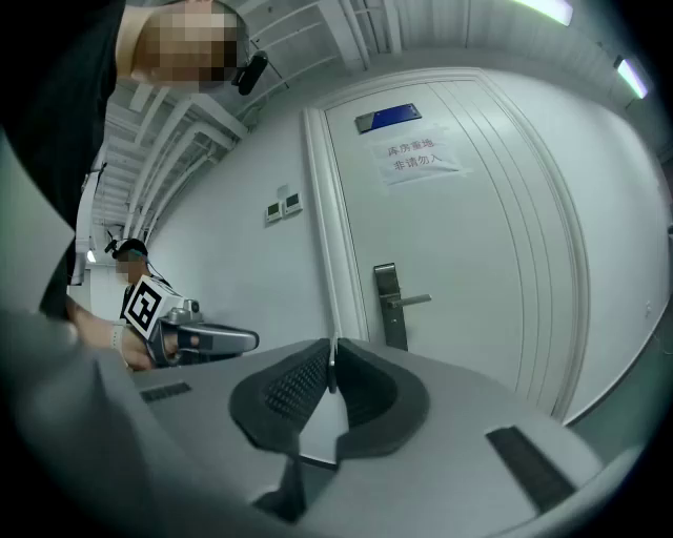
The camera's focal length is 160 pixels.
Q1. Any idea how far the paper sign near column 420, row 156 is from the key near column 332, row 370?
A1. 28.0in

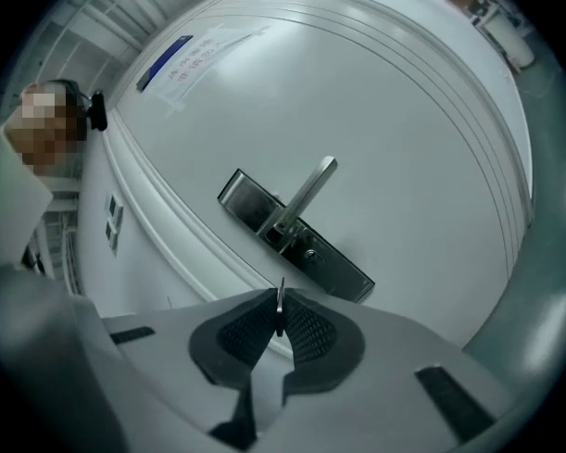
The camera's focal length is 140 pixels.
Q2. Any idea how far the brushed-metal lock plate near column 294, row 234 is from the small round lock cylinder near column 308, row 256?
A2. 1.7in

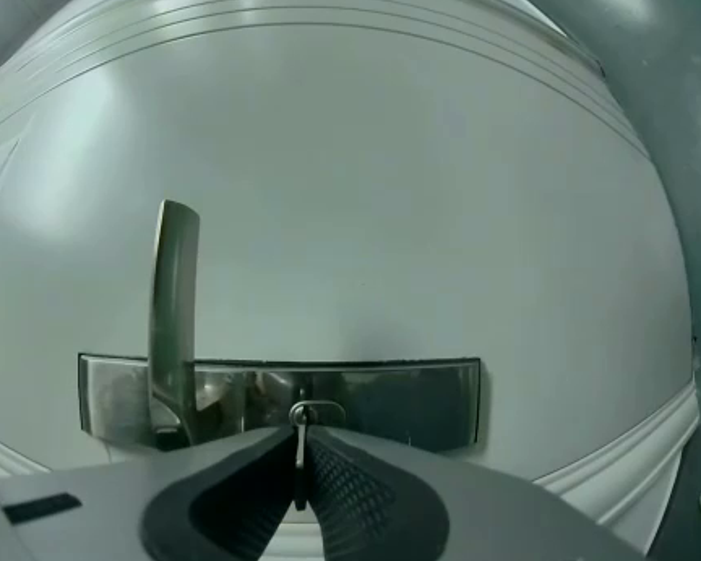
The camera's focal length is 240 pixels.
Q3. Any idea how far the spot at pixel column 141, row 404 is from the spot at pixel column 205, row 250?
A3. 5.0in

